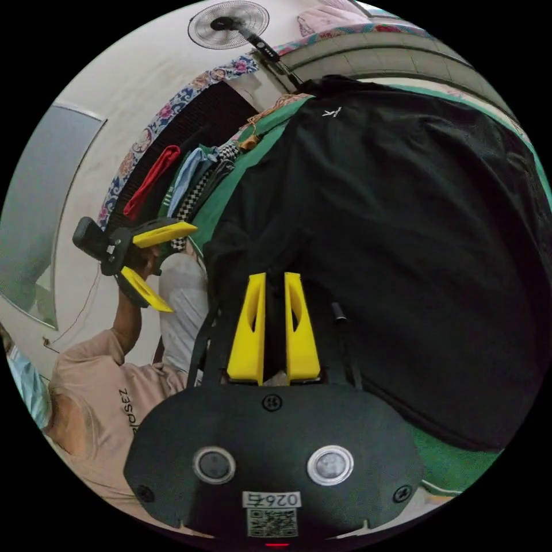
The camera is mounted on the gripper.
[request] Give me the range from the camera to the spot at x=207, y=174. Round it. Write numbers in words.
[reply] fifty-two centimetres
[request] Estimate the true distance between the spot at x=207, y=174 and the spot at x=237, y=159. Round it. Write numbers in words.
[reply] fifteen centimetres
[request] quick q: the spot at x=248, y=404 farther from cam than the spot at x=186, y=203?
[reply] no
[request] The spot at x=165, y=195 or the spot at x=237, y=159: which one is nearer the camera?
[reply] the spot at x=165, y=195
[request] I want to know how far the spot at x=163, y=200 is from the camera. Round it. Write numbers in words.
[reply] forty-seven centimetres
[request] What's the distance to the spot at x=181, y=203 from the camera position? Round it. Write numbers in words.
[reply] fifty-one centimetres
